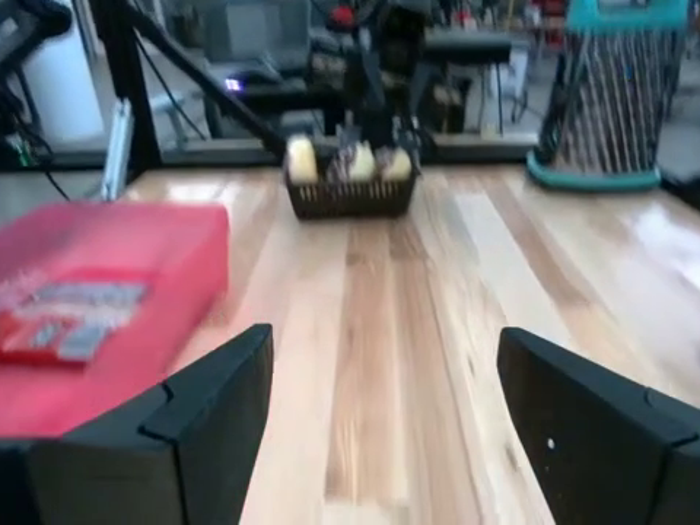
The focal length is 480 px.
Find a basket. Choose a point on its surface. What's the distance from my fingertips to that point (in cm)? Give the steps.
Where the fingertips would meet: pixel (389, 345), depth ≈ 10.9 cm
Basket: pixel (594, 155), depth ≈ 58.7 cm
Ahead = object depth - fingertip depth = 58.7 - 10.9 = 47.8 cm
Right of the fingertips ≈ 30.2 cm
Down from the fingertips ≈ -15.5 cm
Straight-line distance = sqrt(ahead^2 + right^2 + down^2) = sqrt(47.8^2 + 30.2^2 + (-15.5)^2) = 58.6 cm
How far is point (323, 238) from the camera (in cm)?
51.6
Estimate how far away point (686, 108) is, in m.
3.92
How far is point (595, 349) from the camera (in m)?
0.34
